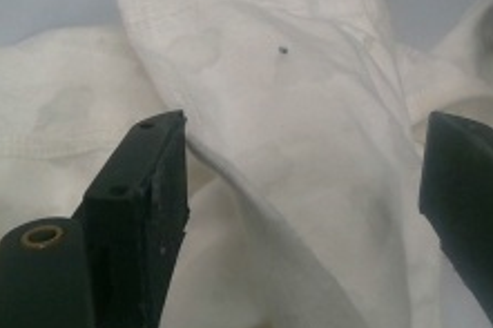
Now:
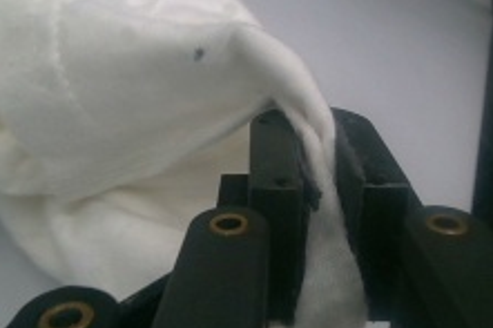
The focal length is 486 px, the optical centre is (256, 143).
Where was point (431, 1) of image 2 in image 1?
out of view
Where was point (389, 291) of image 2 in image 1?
on the gripper
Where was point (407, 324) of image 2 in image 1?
on the gripper
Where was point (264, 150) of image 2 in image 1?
on the gripper
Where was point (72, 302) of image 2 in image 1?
on the gripper
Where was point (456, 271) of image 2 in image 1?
on the gripper
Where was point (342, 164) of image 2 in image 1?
on the gripper
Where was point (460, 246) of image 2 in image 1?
on the gripper
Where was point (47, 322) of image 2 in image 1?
on the gripper
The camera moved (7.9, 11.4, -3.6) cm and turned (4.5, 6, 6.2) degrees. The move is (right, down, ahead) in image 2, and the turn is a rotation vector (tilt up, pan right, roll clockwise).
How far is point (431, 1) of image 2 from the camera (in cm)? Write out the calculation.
Match in image 1: out of view, so can't triangulate
Depth by eye ≈ 32.4 cm
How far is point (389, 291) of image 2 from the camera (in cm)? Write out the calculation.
Match in image 1: it moves with the camera, so can't triangulate
Depth by eye ≈ 8.2 cm
